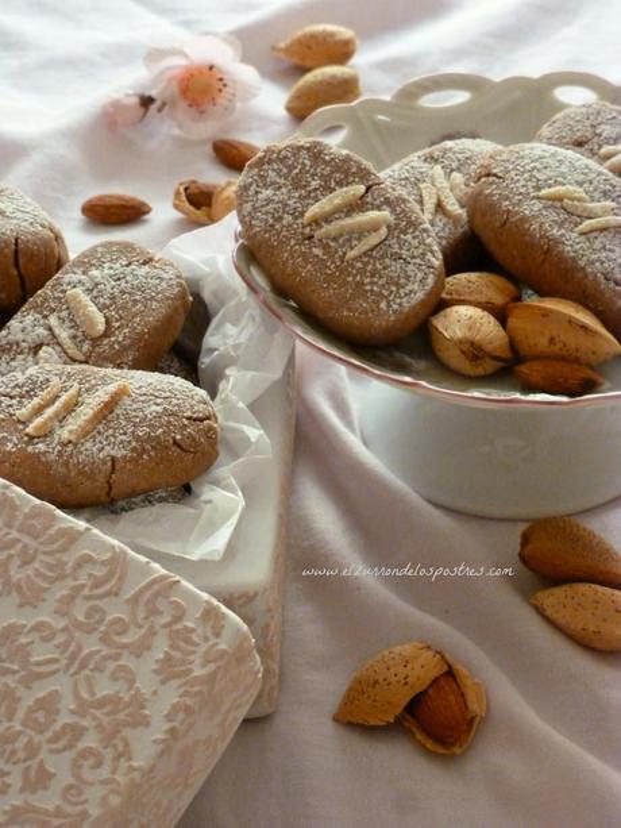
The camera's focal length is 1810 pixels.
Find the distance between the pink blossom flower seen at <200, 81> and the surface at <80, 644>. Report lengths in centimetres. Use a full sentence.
The direct distance between the pink blossom flower seen at <200, 81> and the surface at <80, 644> works out to 28.6 centimetres.
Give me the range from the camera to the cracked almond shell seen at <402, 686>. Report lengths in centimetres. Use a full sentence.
The cracked almond shell seen at <402, 686> is at a depth of 42.7 centimetres.
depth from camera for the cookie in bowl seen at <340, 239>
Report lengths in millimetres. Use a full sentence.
The z-distance from the camera to the cookie in bowl seen at <340, 239> is 467 millimetres.
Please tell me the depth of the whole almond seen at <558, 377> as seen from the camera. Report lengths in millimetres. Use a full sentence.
Measured from the camera, the whole almond seen at <558, 377> is 453 millimetres away.
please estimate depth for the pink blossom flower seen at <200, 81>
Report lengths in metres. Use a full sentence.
Relative to the camera, the pink blossom flower seen at <200, 81> sits at a depth of 0.626 metres.
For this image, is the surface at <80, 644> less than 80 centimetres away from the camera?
yes
